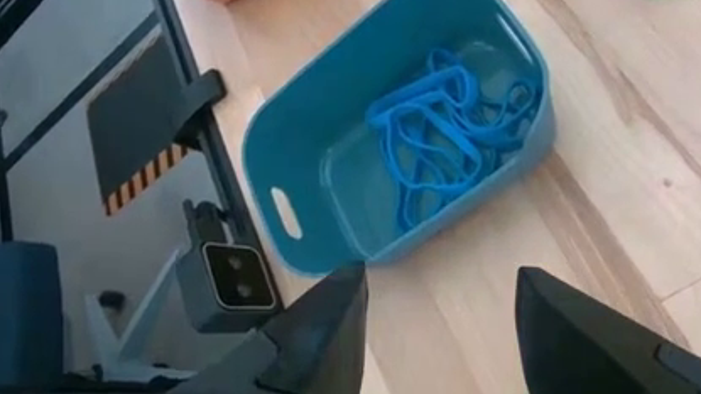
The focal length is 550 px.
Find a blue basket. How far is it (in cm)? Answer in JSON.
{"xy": [311, 147], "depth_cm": 32.6}
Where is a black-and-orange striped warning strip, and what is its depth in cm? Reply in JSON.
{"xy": [115, 203], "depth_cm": 179.4}
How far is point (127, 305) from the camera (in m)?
1.651
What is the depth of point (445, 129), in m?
0.292
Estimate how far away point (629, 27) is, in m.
0.270
